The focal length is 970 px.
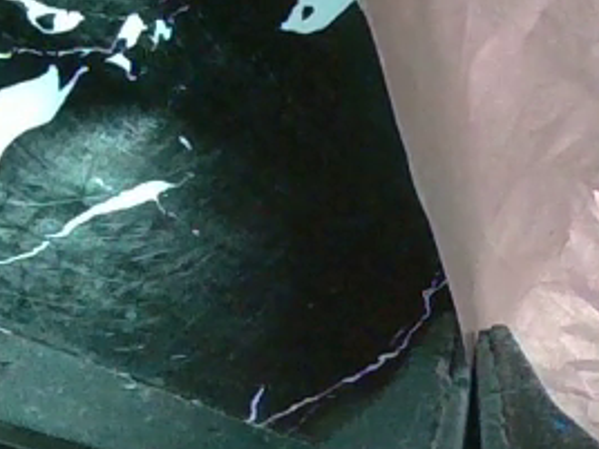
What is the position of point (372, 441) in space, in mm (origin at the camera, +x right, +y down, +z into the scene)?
(7, 21, 96)

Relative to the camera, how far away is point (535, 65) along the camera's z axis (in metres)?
0.172

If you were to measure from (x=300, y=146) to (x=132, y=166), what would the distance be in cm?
2.8

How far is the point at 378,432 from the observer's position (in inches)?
3.86

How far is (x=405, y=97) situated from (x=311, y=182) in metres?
0.027

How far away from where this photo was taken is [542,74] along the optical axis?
174 mm

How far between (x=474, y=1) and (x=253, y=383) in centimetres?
9.0

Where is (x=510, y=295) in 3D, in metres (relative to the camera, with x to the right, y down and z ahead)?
(0.044, 0.015, 0.197)

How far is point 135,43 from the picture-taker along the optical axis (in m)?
0.152

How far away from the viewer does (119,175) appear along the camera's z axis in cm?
16.4

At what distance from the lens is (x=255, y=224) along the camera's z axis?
17.9cm

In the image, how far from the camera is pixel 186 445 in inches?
8.17

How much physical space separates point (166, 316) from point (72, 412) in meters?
0.026

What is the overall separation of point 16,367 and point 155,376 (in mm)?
25

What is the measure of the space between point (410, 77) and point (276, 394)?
3.12 inches

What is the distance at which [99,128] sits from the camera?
158 millimetres

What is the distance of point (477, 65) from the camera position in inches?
6.55

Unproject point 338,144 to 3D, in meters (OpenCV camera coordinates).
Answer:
(0.008, -0.014, 0.174)
